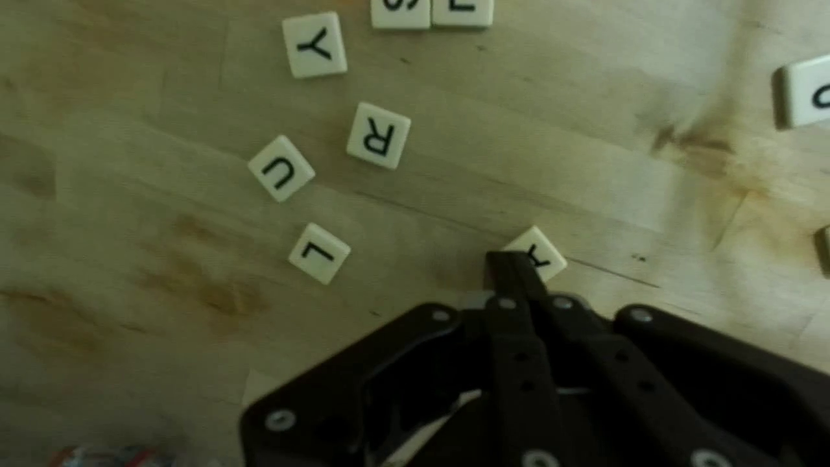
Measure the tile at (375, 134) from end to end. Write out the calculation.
Real size ≈ 1.9 cm
Endpoints: (352, 127), (404, 144)
Size in the image = √((404 - 352)² + (144 - 127)²) = 55 px
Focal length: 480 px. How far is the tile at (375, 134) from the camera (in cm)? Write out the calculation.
Distance from the camera = focal length × real size / size in the image = 480 × 1.9 / 55 = 16.6 cm
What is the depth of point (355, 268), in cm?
18.6
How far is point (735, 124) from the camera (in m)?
0.148
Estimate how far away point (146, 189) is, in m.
0.189
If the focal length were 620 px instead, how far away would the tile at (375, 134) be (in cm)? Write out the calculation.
Distance from the camera = focal length × real size / size in the image = 620 × 1.9 / 55 = 21.4 cm
